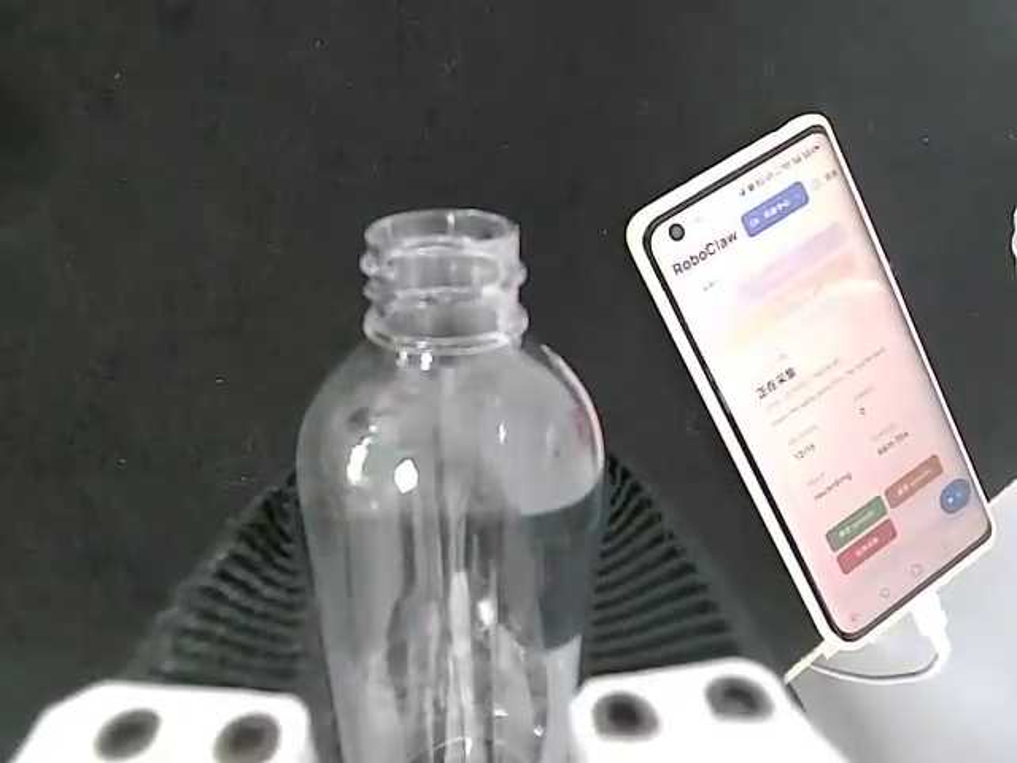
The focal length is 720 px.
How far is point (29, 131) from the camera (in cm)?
17.5
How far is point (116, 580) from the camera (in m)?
0.187
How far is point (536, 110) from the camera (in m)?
0.201
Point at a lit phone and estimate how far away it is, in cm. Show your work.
Pixel: (811, 383)
Opposite edges: (718, 166), (929, 588)
Span in the image = sqrt((929 - 718)^2 + (588 - 166)^2) = 472 px
Real span: about 15.5 cm
Depth = focal length * real span / span in the image = 720 * 15.5 / 472 = 23.6 cm
